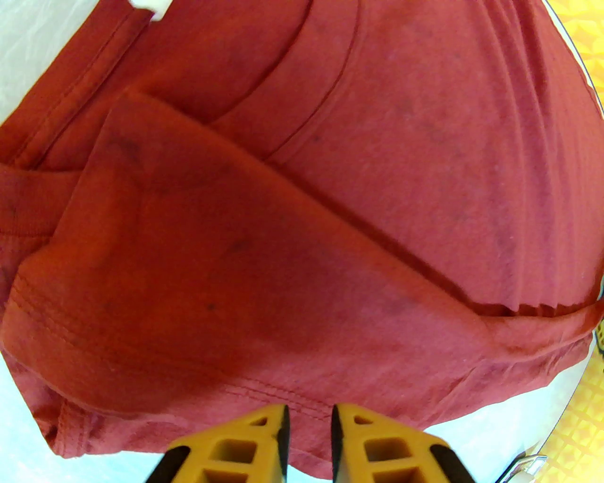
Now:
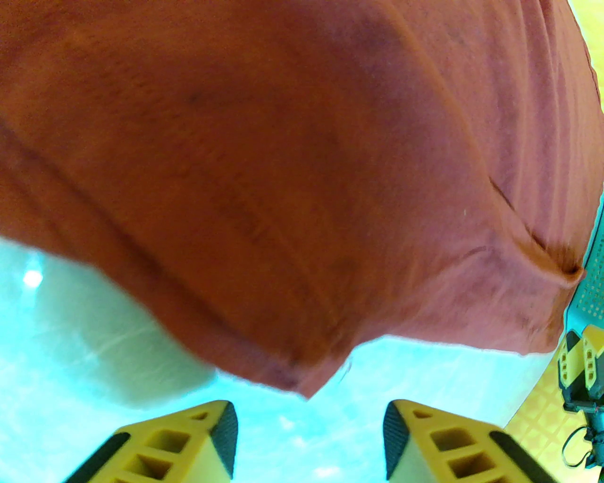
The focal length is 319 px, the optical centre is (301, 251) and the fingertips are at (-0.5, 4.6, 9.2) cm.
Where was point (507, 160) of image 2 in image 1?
[508, 281]
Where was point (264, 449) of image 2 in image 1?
out of view
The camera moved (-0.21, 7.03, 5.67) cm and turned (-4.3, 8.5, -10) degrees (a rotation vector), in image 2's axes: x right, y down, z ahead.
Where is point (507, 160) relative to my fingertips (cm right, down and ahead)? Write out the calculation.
In image 1: (508, 281)
Lens distortion: too large to triangulate
Depth by eye ≈ 13.2 cm
Right of the camera ≈ 10.7 cm
Down from the camera ≈ -4.7 cm
Offset = (right, down, depth) - fingertips = (10.7, -4.7, 13.2) - (-0.5, 4.6, 9.2) = (11.2, -9.3, 4.0) cm
If I closed now, would that point be between the fingertips? no
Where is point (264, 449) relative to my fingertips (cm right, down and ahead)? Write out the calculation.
In image 1: out of view, so can't triangulate
Depth by eye ≈ 12.6 cm
Right of the camera ≈ -1.8 cm
Down from the camera ≈ 9.3 cm
Offset = (right, down, depth) - fingertips = (-1.8, 9.3, 12.6) - (-0.5, 4.6, 9.2) = (-1.3, 4.7, 3.4) cm
If I closed now, would that point be between the fingertips? no
